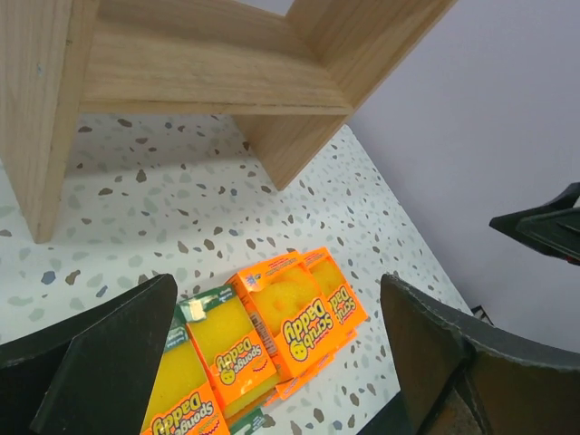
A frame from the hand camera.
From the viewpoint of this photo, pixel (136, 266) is 43.1 centimeters away.
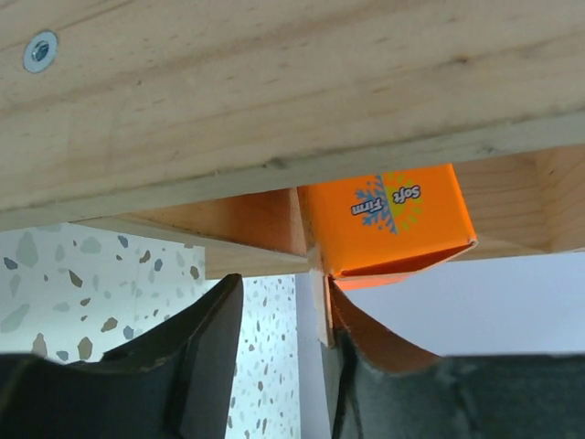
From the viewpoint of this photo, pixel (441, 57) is 5.0 centimeters away.
